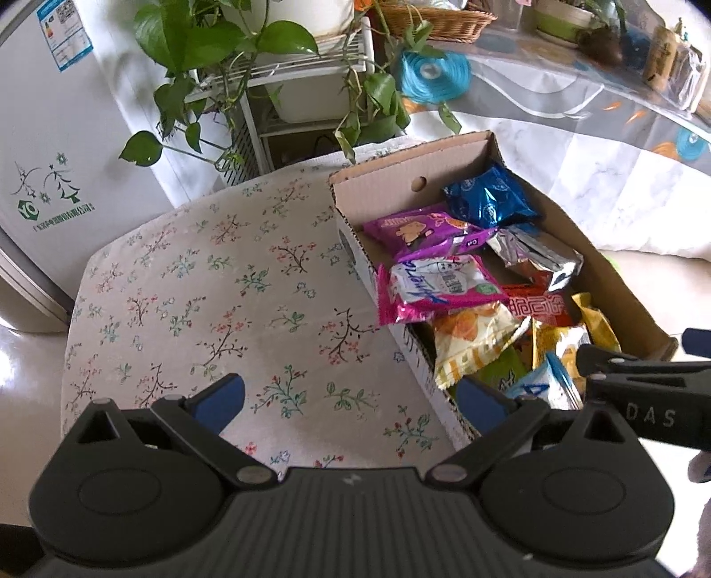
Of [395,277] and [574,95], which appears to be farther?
[574,95]

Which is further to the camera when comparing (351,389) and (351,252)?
(351,252)

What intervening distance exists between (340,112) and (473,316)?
0.558 metres

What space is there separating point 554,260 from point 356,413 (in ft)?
0.695

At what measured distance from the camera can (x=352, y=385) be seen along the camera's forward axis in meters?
0.267

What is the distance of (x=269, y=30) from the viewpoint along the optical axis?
0.245 meters

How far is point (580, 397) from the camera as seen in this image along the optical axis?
19.1 cm

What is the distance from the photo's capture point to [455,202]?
0.323 m

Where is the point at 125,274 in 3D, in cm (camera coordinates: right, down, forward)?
(-30.9, -3.3, 37.6)

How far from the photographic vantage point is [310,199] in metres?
0.405

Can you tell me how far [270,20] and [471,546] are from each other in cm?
40.8

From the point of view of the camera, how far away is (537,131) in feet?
1.402

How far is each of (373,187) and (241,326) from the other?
0.183m

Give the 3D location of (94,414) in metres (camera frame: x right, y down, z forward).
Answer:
(-0.073, 0.033, 0.069)

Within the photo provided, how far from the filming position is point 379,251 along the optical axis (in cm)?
32.3

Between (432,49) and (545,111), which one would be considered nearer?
(432,49)

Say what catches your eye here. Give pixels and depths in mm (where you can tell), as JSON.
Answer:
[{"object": "floral tablecloth", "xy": [221, 289], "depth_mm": 336}, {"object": "fridge", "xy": [53, 155]}, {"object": "white rack", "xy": [276, 71], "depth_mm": 319}, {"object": "open cardboard box", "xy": [391, 187], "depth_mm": 312}]

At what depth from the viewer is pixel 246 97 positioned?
1.710 ft
